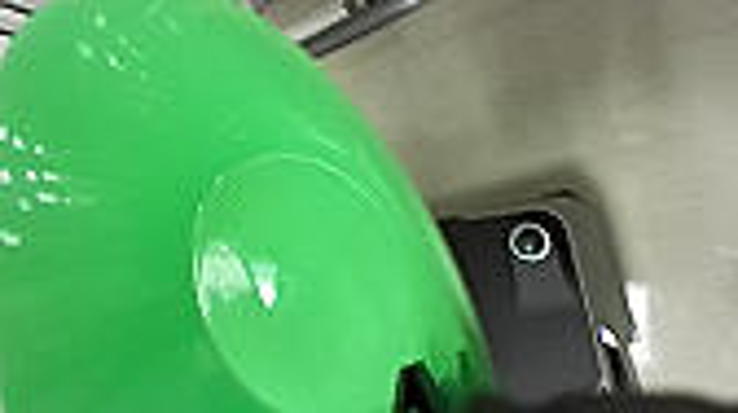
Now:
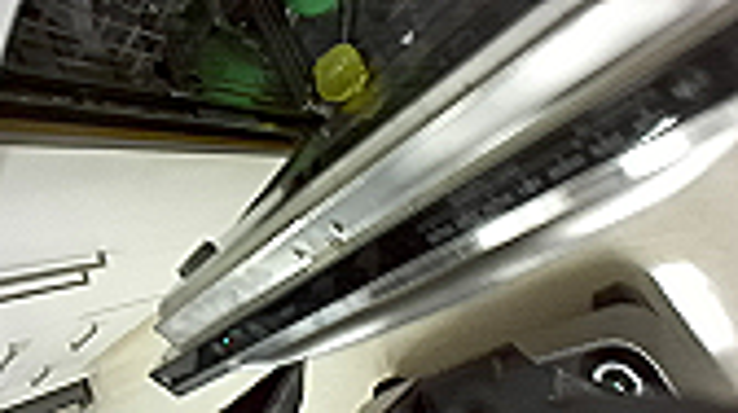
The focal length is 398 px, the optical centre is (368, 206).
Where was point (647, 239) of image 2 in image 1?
[615, 160]
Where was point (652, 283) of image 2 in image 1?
[603, 201]
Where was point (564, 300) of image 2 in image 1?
[518, 202]
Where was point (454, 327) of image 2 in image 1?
hidden
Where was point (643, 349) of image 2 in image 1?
[569, 215]
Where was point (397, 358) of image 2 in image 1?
hidden
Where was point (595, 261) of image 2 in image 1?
[559, 170]
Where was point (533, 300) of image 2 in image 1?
[490, 197]
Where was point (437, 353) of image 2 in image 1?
hidden
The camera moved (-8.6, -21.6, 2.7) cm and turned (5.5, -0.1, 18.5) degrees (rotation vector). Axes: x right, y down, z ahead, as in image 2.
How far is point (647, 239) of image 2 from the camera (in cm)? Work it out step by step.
In image 1: (615, 160)
Lens distortion: small
Corrected for the turn = (615, 160) rotated by (-5.5, 0.1, -18.5) degrees = (591, 123)
Parallax in y = 123 - 239 = -116 px
Pixels from centre = 123 - 206 = -83 px
Depth = (focal length * move down - pixels from centre * move ahead) / parallax = (398 * (-21.6) - (-83) * 2.7) / (-116) = (-8596.8 - (-224.1)) / (-116) = -8372.7 / (-116) = 72.2 cm
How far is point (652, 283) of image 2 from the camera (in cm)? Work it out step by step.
In image 1: (603, 201)
Lens distortion: small
Corrected for the turn = (603, 201) rotated by (-5.5, 0.1, -18.5) degrees = (595, 164)
Parallax in y = 164 - 283 = -119 px
Pixels from centre = 164 - 206 = -42 px
Depth = (focal length * move down - pixels from centre * move ahead) / parallax = (398 * (-21.6) - (-42) * 2.7) / (-119) = (-8596.8 - (-113.4)) / (-119) = -8483.4 / (-119) = 71.3 cm
